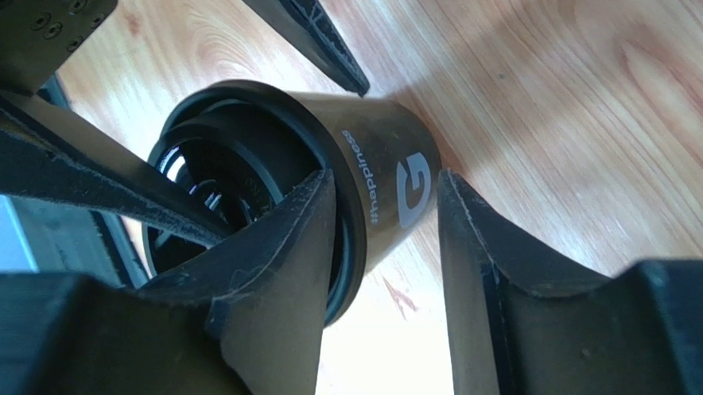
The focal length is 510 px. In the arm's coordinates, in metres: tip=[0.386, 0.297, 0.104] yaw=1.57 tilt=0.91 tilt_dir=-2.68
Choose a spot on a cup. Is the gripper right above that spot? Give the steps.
Cup: pixel (368, 136)
Going straight down, the gripper lands at: (487, 145)
Offset right in the image ≈ -0.022 m
Offset up in the image ≈ 0.010 m
Image right, in the arm's axes = (cos(yaw), sin(yaw)) = (cos(1.57), sin(1.57)) = (0.001, 1.000)
Image up, in the arm's axes = (-sin(yaw), cos(yaw)) = (-1.000, 0.001)
Move = offset right × image right + offset up × image up = -0.022 × (0.001, 1.000) + 0.010 × (-1.000, 0.001) = (-0.010, -0.022) m
Target = tip + move = (0.386, 0.297) + (-0.010, -0.022) = (0.376, 0.275) m
Distance to move = √((-0.010)² + (-0.022)²) = 0.024 m
Lined up (within 0.02 m)? 0.024 ≥ 0.02, so no
